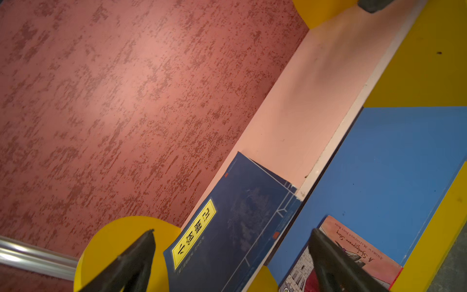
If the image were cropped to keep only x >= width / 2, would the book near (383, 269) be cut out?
no
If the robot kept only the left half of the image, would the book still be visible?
no
